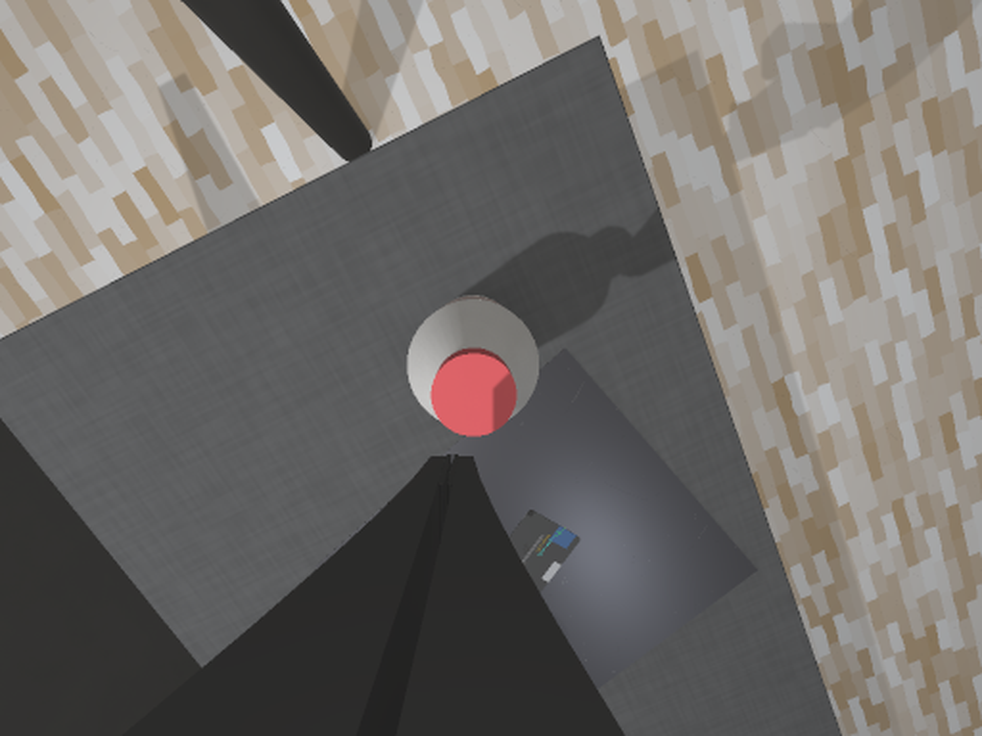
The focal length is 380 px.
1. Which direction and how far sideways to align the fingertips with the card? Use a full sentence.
The lateral shift required before the jaws line up with the card is 5.7 cm right.
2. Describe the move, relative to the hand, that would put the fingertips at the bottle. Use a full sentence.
The gripper-frame move from the fingertips to the bottle is 0.5 cm right, 2.6 cm up and 2.7 cm forward.
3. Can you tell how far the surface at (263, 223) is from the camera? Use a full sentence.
The camera sees the surface at (263, 223) at a depth of 26.8 cm.
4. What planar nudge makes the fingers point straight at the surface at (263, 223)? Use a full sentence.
The alignment correction needed for the surface at (263, 223) in the end effector's frame is 14.6 cm left and 10.7 cm up.
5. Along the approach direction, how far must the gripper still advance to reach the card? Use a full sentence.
For the fingertips to be even with the card, the arm must advance 19.7 cm.
